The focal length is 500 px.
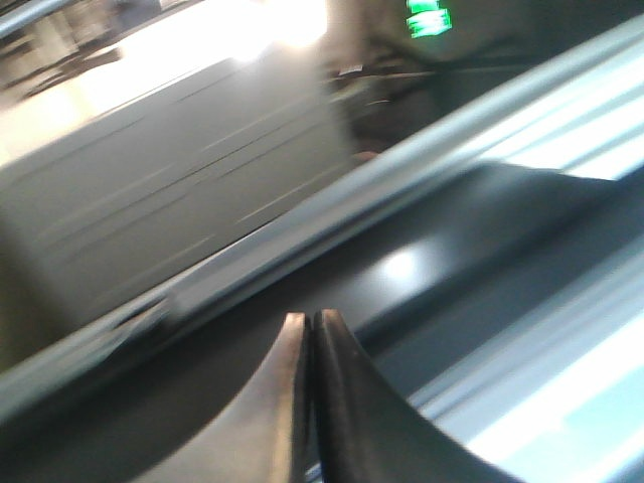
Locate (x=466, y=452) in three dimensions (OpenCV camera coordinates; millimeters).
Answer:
(20, 30, 64)

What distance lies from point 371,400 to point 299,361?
19 millimetres

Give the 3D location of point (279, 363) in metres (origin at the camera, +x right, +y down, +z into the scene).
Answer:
(-0.006, 0.026, 0.090)

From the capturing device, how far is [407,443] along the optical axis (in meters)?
0.065

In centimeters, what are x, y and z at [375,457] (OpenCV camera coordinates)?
(0.8, 3.0, 6.2)

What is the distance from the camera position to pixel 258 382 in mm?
85

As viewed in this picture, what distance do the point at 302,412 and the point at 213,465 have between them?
0.075 feet

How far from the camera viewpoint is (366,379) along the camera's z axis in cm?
8.4

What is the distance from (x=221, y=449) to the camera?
6.4cm

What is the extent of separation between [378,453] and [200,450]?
0.023m

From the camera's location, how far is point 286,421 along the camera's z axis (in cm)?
7.2

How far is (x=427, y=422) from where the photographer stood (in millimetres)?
75

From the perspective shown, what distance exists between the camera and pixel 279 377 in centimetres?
8.5

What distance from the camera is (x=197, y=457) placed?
2.43 inches

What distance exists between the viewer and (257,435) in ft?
0.222
